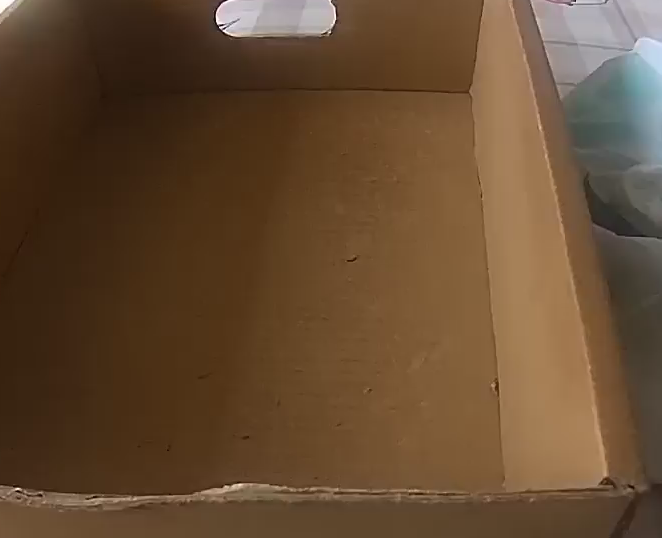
Checking: how far is the spot at pixel <199, 337> from my camera right now?
[A] 71 centimetres
[B] 35 centimetres
=> [B]
Relative to the camera, is the spot at pixel <265, 524> farther off than the spot at pixel <477, 164>?
[A] Yes
[B] No
=> [B]
Measure the straight-line distance from the spot at pixel <298, 217> to the spot at pixel <316, 367>.
[A] 5 centimetres
[B] 11 centimetres
=> [B]
Distance from the spot at pixel <477, 164> to the spot at pixel <245, 461>?
[A] 23 centimetres
[B] 46 centimetres
[C] 32 centimetres
=> [A]
What's the camera's distance to the spot at pixel <245, 461>?
[A] 30 centimetres
[B] 17 centimetres
[C] 9 centimetres
[D] 55 centimetres
=> [A]
